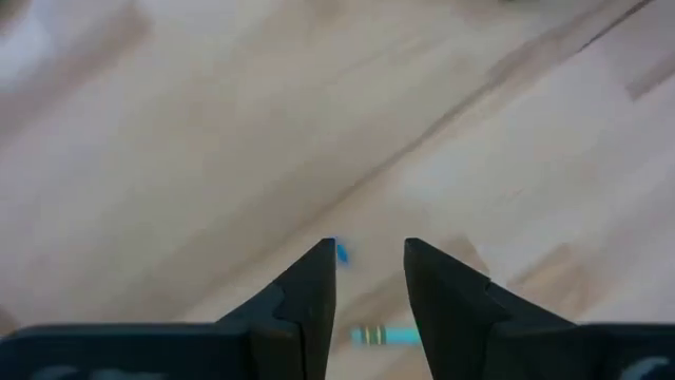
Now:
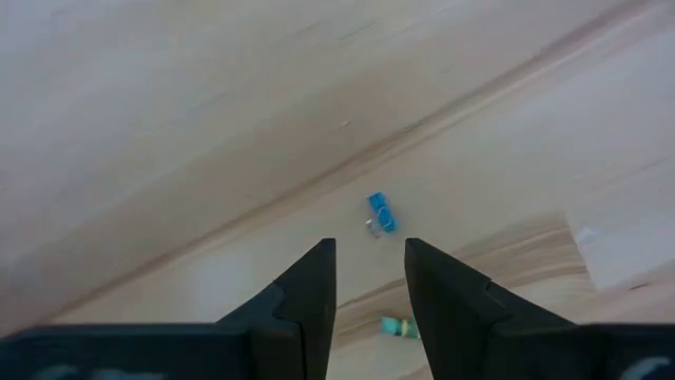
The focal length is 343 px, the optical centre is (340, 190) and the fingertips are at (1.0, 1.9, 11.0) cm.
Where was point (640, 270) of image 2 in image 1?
[526, 268]
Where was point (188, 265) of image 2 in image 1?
[199, 311]
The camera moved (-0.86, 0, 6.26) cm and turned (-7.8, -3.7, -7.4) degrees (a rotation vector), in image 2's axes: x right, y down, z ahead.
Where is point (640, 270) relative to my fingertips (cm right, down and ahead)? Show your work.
Same point in image 1: (526, 268)
Lens distortion: small
With the camera's turn undone = (526, 268) rotated by (7.8, 3.7, 7.4) degrees = (541, 247)
Parallax in x = 541 - 640 = -99 px
Pixels from centre = 541 - 340 = 201 px
Depth = (focal length * move right - pixels from centre * move ahead) / parallax = (343 * (-0.86) - 201 * 6.26) / (-99) = (-294.98 - 1258.26) / (-99) = -1553.24 / (-99) = 15.7 cm
Right of the camera: about 13.9 cm
Down from the camera: about 3.8 cm
Offset = (right, down, depth) - fingertips = (13.9, 3.8, 15.7) - (1.0, 1.9, 11.0) = (12.9, 1.9, 4.7) cm
Between the fingers? no
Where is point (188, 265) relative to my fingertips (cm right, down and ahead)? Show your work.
Same point in image 1: (199, 311)
Lens distortion: small
With the camera's turn undone = (199, 311) rotated by (7.8, 3.7, 7.4) degrees = (218, 242)
Parallax in x = 218 - 188 = 30 px
Pixels from centre = 218 - 340 = -122 px
Depth = (focal length * move right - pixels from centre * move ahead) / parallax = (343 * (-0.86) - (-122) * 6.26) / 30 = (-294.98 - (-763.72)) / 30 = 468.74 / 30 = 15.6 cm
Right of the camera = (x - centre x) * depth / focal length = (188 - 340) * 15.6 / 343 = -6.9 cm
Down from the camera = (y - centre y) * depth / focal length = (265 - 190) * 15.6 / 343 = 3.4 cm
Offset = (right, down, depth) - fingertips = (-6.9, 3.4, 15.6) - (1.0, 1.9, 11.0) = (-7.9, 1.5, 4.6) cm
Between the fingers? no
